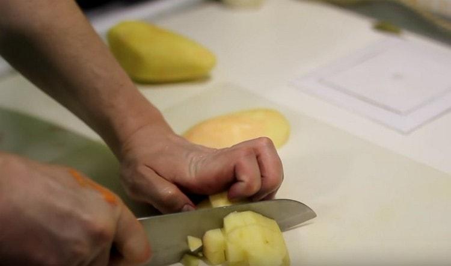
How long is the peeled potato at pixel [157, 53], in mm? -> 110
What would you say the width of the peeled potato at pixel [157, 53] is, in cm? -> 5.5
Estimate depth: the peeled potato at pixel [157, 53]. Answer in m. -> 0.899
